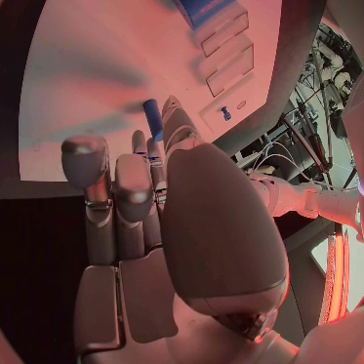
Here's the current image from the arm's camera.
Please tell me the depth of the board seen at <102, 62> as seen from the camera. 3.2 in
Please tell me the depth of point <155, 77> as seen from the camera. 4.8 in
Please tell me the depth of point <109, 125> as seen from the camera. 5.7 in
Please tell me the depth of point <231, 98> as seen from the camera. 7.9 in
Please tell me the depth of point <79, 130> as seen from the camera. 4.8 in
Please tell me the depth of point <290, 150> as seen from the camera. 48.7 in
